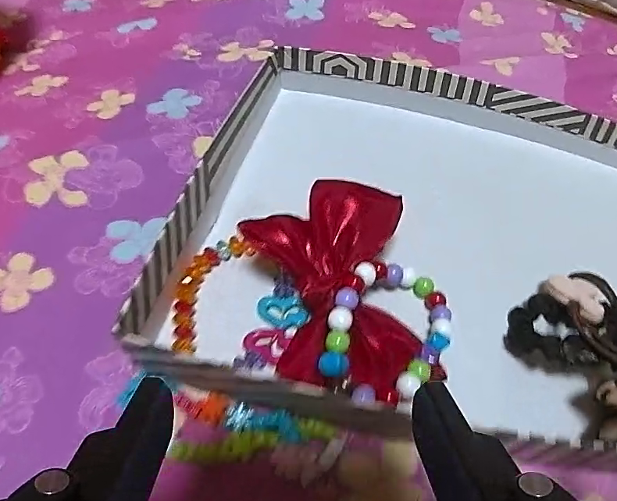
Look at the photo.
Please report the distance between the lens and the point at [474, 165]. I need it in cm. 29.0 centimeters
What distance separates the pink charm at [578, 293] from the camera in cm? 21.1 centimeters
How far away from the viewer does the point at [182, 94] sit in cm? 33.6 centimeters
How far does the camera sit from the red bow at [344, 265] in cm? 20.9 centimeters
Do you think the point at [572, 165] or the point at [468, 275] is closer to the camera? The point at [468, 275]
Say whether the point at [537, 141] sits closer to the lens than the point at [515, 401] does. No
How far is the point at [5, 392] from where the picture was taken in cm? 18.6 centimeters
